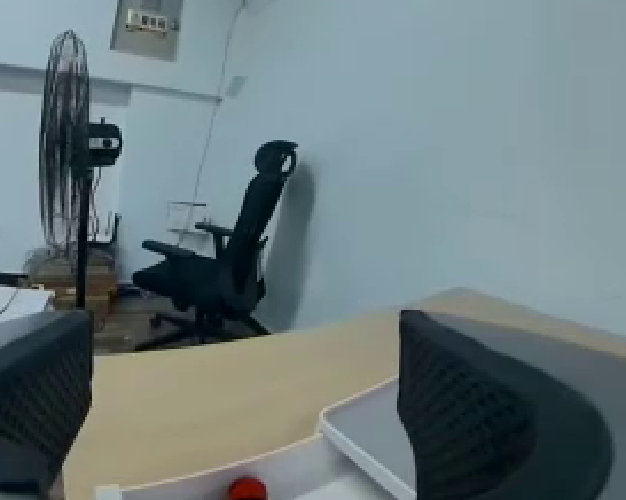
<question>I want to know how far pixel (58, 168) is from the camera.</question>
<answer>96cm</answer>
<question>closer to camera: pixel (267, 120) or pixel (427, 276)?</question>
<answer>pixel (427, 276)</answer>
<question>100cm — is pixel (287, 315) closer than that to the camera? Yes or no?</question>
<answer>no</answer>
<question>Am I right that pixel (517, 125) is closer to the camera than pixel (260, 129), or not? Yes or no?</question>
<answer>yes</answer>
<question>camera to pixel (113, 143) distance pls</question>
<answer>99cm</answer>
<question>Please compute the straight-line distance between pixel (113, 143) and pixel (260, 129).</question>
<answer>108cm</answer>
